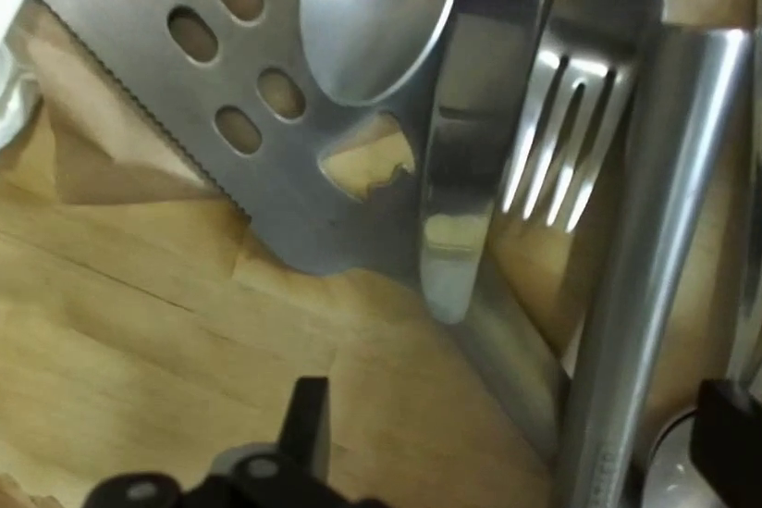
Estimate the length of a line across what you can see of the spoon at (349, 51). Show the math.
Actual span ≈ 3.2 cm
Edge pixels: (303, 51), (429, 51)
Span in the image = 429 - 303 = 126 px
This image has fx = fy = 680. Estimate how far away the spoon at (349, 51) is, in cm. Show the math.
Distance from the camera = focal length * actual span / span in the image = 680 * 3.2 / 126 = 17.3 cm
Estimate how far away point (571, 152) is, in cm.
18.4
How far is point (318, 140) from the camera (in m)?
0.193
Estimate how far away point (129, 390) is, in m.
0.254
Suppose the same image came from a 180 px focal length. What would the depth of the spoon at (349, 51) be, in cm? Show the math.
Distance from the camera = focal length * actual span / span in the image = 180 * 3.2 / 126 = 4.6 cm
